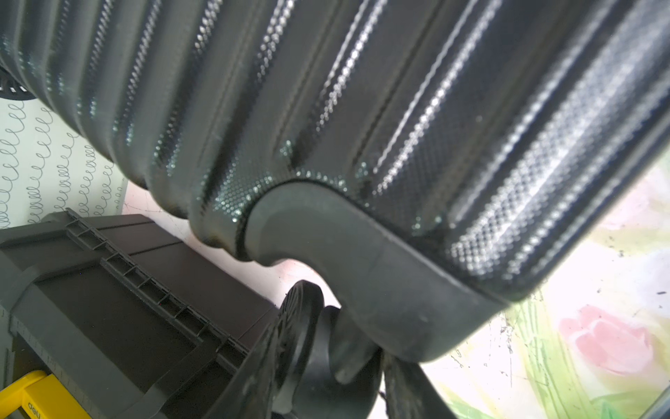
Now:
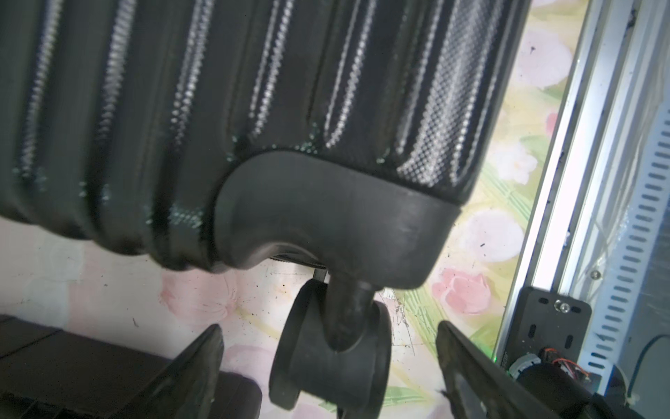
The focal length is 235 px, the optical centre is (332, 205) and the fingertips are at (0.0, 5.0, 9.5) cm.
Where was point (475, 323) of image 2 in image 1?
[613, 384]
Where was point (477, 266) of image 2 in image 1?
[642, 317]
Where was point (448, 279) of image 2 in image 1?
[589, 318]
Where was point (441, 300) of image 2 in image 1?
[569, 340]
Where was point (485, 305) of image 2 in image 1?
[638, 368]
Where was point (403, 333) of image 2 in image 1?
[503, 358]
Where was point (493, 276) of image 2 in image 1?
[664, 337]
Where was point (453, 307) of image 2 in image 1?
[585, 354]
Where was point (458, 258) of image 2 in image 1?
[614, 299]
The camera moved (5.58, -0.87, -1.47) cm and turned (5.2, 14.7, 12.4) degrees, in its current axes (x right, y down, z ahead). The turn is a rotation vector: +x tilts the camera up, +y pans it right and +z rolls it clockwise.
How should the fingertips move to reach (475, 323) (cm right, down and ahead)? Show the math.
Match in image 1: (613, 384)
Lens distortion: small
Without the rotation = (613, 384) rotated by (-5.2, -14.7, -12.4) degrees = (534, 323)
Shift in x = 534 - 475 = 59 px
Pixels from centre = 534 - 332 = 202 px
Depth = (focal length × move right - pixels from centre × move ahead) / shift = (235 × 5.58 - 202 × (-1.47)) / 59 = (1311.3 - (-296.94)) / 59 = 1608.24 / 59 = 27.3 cm
Right of the camera ≈ 16.7 cm
Down from the camera ≈ 12.9 cm
Offset = (right, down, depth) - fingertips = (16.7, 12.9, 27.3) - (0.0, 5.0, 9.5) = (16.7, 7.9, 17.8) cm
Between the fingers? no
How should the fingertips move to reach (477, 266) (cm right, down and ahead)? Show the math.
Match in image 1: (642, 317)
Lens distortion: small
Without the rotation = (642, 317) rotated by (-5.2, -14.7, -12.4) degrees = (536, 263)
Shift in x = 536 - 477 = 59 px
Pixels from centre = 536 - 332 = 204 px
Depth = (focal length × move right - pixels from centre × move ahead) / shift = (235 × 5.58 - 204 × (-1.47)) / 59 = (1311.3 - (-299.88)) / 59 = 1611.18 / 59 = 27.3 cm
Right of the camera ≈ 16.9 cm
Down from the camera ≈ 6.7 cm
Offset = (right, down, depth) - fingertips = (16.9, 6.7, 27.3) - (0.0, 5.0, 9.5) = (16.9, 1.7, 17.8) cm
Between the fingers? no
